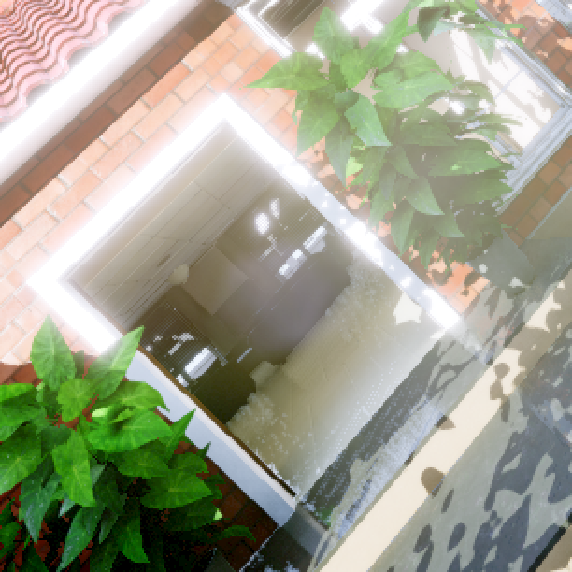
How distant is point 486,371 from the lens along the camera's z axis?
3152 millimetres

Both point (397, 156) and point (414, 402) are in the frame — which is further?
point (414, 402)

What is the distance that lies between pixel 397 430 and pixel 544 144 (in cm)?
223

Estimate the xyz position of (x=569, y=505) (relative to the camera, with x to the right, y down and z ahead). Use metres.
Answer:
(1.02, 0.77, 2.20)

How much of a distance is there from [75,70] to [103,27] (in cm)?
32

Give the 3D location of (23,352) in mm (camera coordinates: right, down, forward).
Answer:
(-1621, 366, 4166)

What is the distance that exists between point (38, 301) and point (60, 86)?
138 cm

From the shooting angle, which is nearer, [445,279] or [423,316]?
[445,279]

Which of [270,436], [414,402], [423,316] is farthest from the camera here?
[270,436]

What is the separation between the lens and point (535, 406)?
113 inches

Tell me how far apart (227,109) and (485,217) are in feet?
6.25

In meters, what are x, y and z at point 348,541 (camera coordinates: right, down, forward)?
(0.34, 1.21, 3.20)

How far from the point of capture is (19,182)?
411 centimetres

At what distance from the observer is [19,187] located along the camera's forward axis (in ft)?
13.5

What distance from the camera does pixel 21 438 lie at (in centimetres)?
272

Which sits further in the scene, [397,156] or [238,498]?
[238,498]

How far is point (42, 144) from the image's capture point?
4.06 metres

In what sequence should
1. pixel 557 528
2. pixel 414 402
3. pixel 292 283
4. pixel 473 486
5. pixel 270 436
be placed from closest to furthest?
1. pixel 557 528
2. pixel 473 486
3. pixel 414 402
4. pixel 270 436
5. pixel 292 283

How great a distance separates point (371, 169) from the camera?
302 centimetres

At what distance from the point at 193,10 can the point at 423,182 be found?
2.21 metres

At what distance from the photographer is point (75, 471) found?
2.70 m

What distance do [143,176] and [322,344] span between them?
15.6 ft

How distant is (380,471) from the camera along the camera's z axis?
133 inches
